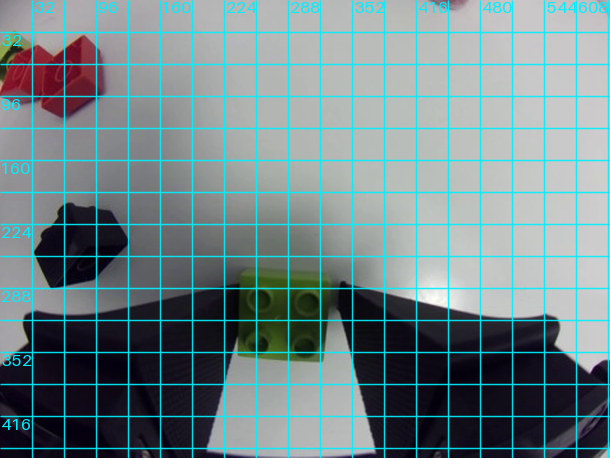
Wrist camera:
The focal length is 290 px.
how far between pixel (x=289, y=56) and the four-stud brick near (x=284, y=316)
around 11.5 cm
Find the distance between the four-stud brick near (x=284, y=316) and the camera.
around 11.2 cm
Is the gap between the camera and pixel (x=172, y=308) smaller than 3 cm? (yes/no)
no
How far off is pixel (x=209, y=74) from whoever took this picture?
around 11.6 cm
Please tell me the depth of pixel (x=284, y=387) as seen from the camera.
around 11.6 cm
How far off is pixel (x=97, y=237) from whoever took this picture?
around 9.2 cm
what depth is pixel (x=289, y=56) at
around 11.7 cm
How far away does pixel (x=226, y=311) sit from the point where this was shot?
around 10.0 cm
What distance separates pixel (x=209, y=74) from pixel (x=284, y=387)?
around 14.7 cm
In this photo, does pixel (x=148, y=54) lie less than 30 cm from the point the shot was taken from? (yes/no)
yes
